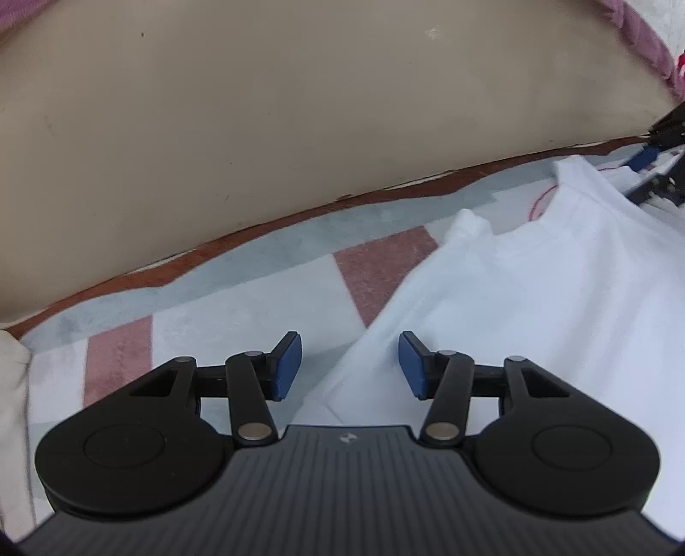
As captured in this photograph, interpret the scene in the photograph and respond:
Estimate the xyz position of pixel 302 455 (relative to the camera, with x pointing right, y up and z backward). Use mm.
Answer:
(-9, -34, -55)

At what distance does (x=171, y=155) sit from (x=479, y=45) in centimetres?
25.2

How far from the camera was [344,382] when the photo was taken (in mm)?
152

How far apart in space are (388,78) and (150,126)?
17.0 centimetres

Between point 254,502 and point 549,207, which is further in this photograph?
point 549,207

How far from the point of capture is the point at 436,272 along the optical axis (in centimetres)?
17.5

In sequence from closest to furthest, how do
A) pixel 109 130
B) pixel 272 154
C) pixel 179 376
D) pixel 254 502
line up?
pixel 254 502 < pixel 179 376 < pixel 109 130 < pixel 272 154

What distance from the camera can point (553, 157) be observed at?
0.931ft

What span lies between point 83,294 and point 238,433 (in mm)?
265

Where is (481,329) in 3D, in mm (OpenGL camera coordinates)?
(75, -28, -165)

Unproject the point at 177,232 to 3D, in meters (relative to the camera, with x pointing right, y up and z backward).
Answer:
(-0.137, 0.038, -0.231)

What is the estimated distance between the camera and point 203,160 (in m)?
0.20

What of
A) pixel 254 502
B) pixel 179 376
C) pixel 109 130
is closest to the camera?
pixel 254 502

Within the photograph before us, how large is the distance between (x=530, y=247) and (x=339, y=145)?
158 mm

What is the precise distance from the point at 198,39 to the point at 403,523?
0.748ft

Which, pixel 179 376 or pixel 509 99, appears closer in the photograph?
pixel 179 376

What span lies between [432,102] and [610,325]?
0.21 meters

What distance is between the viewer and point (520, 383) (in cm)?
7.9

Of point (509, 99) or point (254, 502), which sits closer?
point (254, 502)

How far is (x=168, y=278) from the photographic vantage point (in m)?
0.22

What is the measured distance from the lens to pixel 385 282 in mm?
197

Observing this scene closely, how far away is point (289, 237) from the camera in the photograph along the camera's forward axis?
0.757 feet

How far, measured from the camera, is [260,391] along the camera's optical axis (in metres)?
0.08
